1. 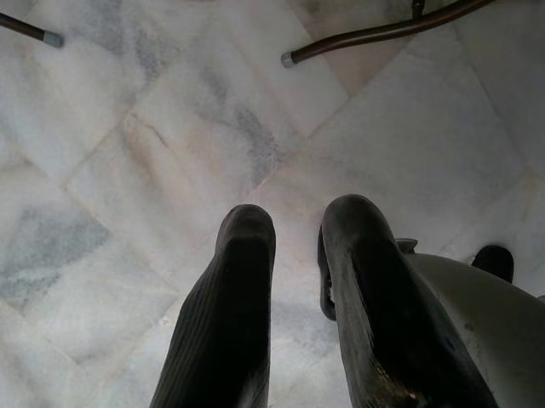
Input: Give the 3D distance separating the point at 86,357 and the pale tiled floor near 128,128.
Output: 46.2 centimeters
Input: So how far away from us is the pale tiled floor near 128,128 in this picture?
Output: 67.1 centimeters
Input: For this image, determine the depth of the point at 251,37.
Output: 65.1 centimeters
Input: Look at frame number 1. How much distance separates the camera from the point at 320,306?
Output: 66.7 centimeters
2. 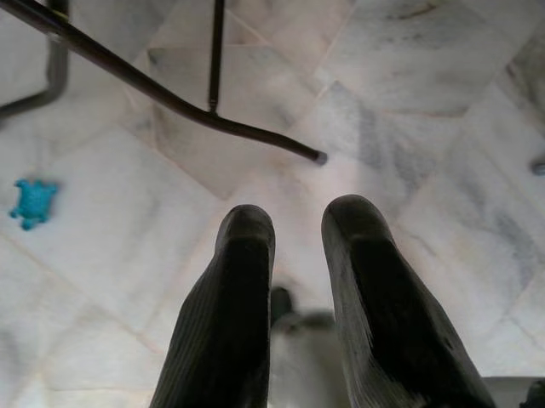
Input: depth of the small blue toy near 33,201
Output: 63.3 centimeters
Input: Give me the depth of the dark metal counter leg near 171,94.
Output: 44.8 centimeters
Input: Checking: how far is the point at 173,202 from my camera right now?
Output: 64.9 centimeters
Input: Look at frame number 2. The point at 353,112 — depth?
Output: 69.0 centimeters
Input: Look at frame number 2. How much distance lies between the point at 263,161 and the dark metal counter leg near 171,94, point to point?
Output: 25.2 centimeters
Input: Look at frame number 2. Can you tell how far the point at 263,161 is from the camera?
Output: 66.6 centimeters
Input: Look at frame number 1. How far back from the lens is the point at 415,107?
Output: 64.4 centimeters
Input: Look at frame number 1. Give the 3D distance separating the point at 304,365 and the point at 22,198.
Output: 63.4 centimeters
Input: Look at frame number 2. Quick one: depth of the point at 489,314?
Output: 66.2 centimeters
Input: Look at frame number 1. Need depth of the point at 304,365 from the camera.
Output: 67.4 centimeters
